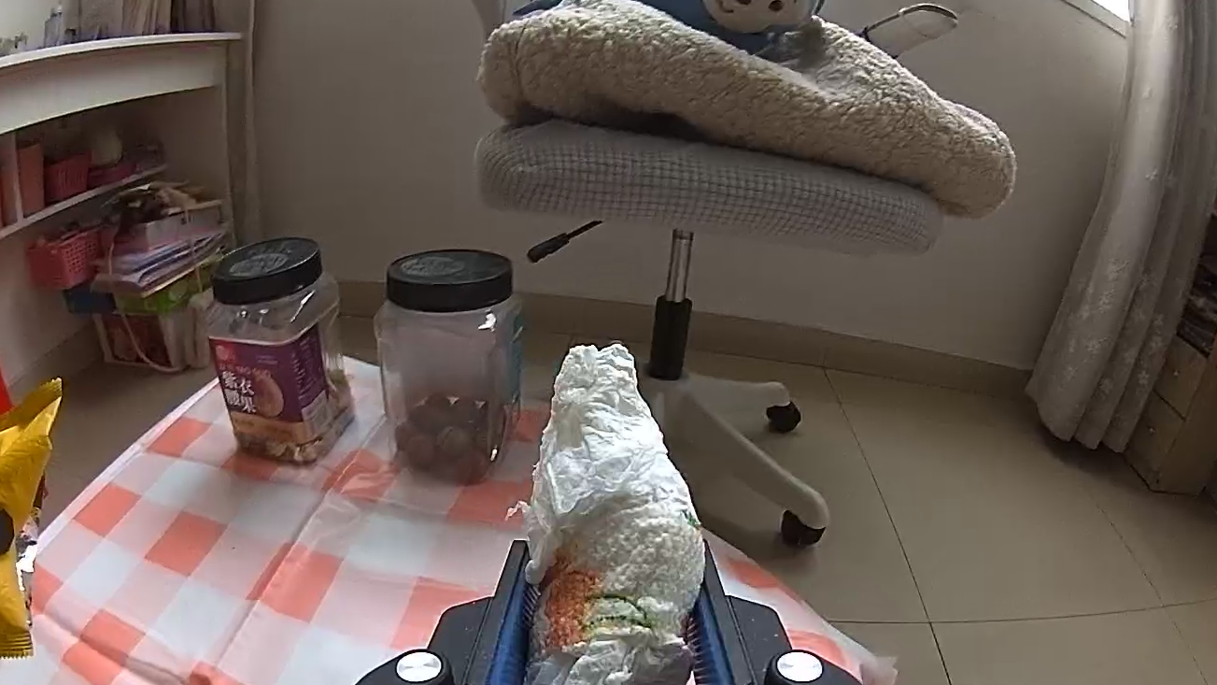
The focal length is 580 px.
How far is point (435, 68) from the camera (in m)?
1.02
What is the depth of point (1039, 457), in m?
1.04
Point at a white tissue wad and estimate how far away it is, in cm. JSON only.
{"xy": [610, 514], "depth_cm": 10.6}
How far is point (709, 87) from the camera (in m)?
0.42
